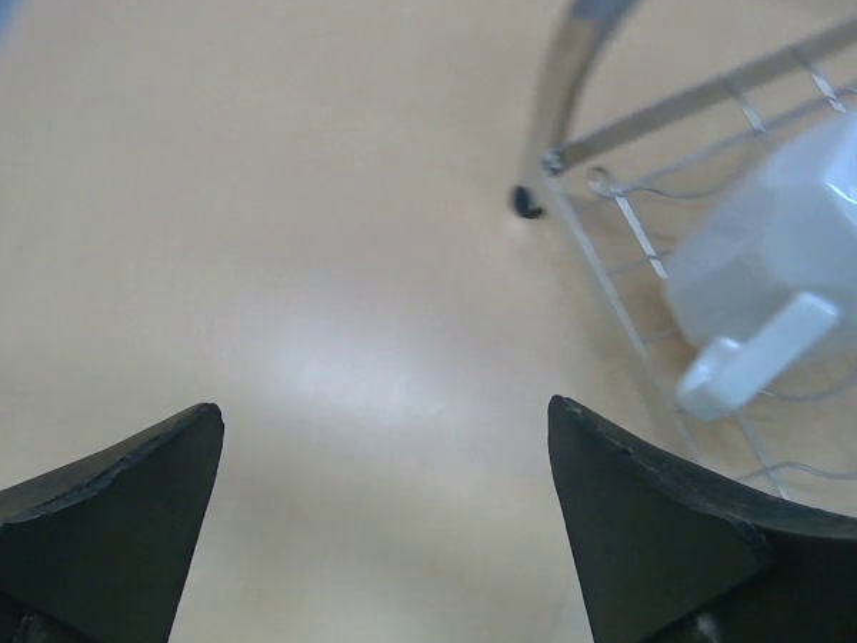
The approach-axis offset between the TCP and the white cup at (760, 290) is 67 mm.
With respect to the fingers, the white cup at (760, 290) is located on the right.
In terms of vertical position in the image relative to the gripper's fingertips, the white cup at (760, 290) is further up.
